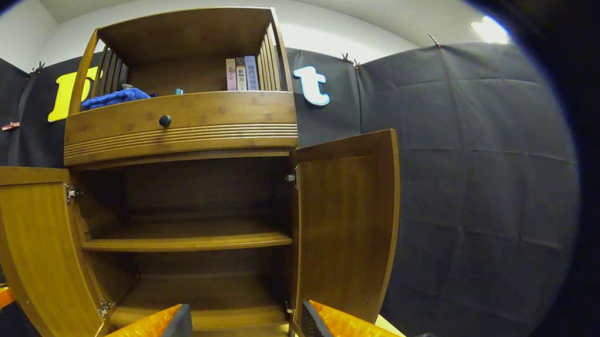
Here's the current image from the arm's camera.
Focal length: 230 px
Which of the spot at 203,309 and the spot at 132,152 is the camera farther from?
spot at 203,309

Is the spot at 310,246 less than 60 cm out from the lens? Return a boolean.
True

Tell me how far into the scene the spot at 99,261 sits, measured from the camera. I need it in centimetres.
40.0

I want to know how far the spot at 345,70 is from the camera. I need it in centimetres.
136.1

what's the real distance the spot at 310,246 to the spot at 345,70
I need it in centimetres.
132.1

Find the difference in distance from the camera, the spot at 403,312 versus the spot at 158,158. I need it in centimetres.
51.6

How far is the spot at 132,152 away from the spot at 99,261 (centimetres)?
39.6

